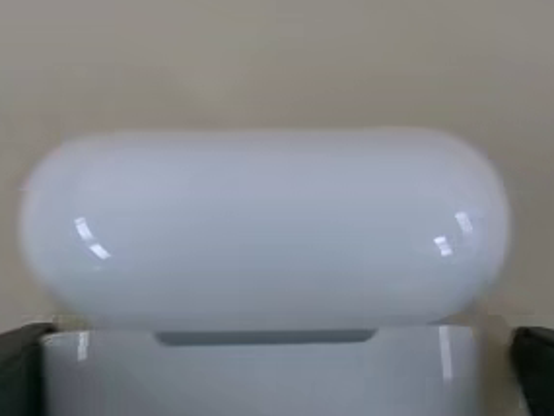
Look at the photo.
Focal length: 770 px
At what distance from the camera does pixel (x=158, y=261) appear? 7.9 cm.
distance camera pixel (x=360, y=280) Its depth is about 8.1 cm.
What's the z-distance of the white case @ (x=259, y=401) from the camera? 8.2 cm, roughly.
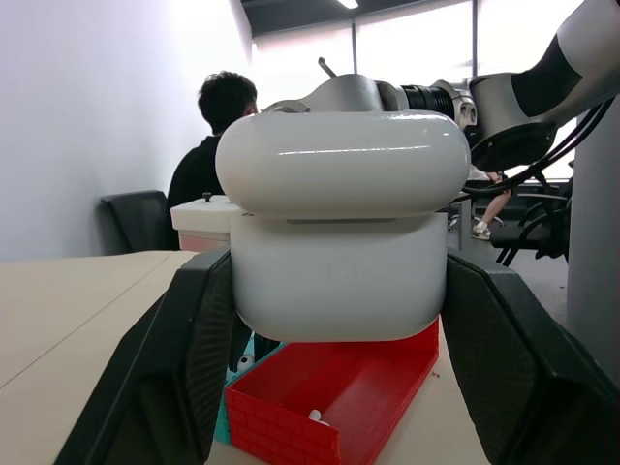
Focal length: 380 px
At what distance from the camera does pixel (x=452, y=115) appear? 32.5 cm.
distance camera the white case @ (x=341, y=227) Its depth is about 8.6 cm.
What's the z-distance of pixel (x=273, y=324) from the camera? 8.7 cm, roughly.
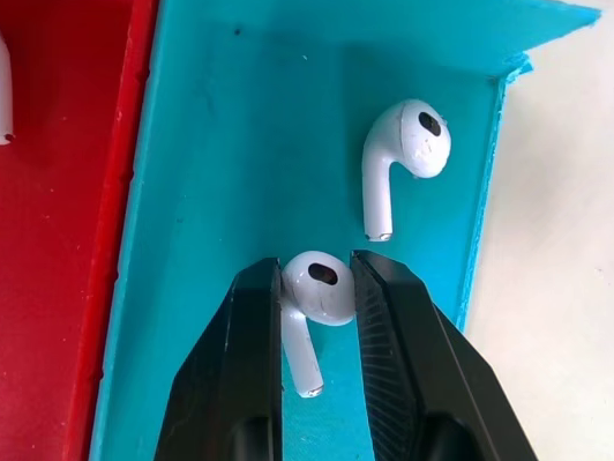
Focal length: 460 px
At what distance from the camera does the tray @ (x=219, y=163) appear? 11.2 cm.
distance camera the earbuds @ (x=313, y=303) Its depth is about 9.2 cm.
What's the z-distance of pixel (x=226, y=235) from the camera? 11.3 cm, roughly.
